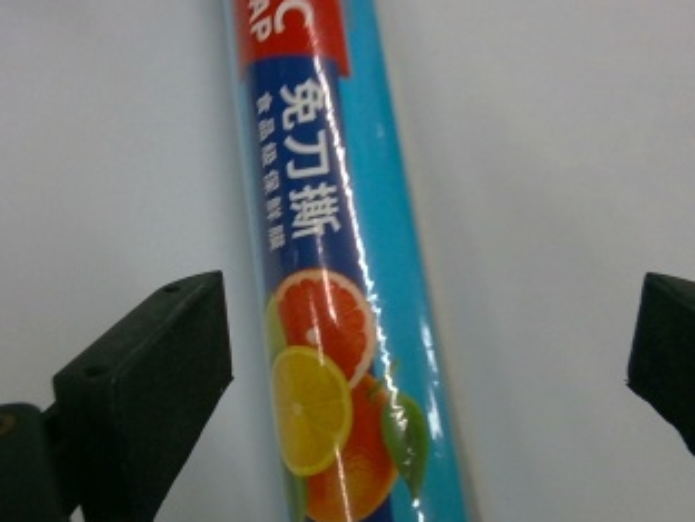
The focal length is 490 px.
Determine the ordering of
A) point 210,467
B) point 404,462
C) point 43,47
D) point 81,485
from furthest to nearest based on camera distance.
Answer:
point 43,47 → point 210,467 → point 404,462 → point 81,485

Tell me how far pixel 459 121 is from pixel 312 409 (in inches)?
6.12

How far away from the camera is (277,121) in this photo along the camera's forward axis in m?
0.15

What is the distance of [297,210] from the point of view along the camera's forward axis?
138 millimetres

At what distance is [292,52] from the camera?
151 mm

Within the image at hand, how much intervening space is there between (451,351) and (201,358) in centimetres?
12.3

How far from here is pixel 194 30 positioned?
0.702 feet

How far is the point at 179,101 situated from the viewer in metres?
0.20

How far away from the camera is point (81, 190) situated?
0.18m

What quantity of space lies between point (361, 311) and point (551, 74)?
0.619 ft

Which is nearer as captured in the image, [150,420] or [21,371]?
[150,420]

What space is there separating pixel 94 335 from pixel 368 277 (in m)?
0.10

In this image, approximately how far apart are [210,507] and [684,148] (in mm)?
278

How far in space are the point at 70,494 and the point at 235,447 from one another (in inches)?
4.09

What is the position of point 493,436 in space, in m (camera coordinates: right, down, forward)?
(0.056, 0.067, 0.181)

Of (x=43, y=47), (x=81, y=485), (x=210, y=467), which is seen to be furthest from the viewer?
(x=43, y=47)

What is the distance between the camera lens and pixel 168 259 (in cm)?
18.1

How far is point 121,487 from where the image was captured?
0.220 ft

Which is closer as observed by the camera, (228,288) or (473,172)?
(228,288)

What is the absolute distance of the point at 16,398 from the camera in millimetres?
160

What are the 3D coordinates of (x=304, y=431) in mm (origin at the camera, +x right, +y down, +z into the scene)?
(-11, 44, 125)

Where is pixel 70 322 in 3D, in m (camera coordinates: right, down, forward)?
(-0.093, 0.021, 0.170)

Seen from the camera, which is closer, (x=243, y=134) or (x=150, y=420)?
(x=150, y=420)
